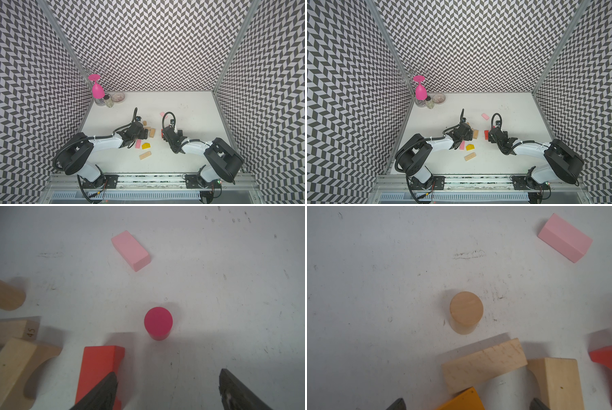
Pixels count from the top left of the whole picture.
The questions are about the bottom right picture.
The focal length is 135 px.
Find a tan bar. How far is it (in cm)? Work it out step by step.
Location: (484, 365)
Edge pixels: (444, 380), (522, 349)
Span in the image = √((522 - 444)² + (380 - 349)²) = 84 px
Actual span ≈ 7.5 cm
Depth = focal length × actual span / span in the image = 135 × 7.5 / 84 = 12.1 cm
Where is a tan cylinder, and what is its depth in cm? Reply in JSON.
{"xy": [465, 308], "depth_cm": 11.7}
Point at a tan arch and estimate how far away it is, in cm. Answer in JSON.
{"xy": [559, 390], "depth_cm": 10.7}
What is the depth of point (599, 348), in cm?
15.4
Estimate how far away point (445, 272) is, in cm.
15.8
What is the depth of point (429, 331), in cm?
13.8
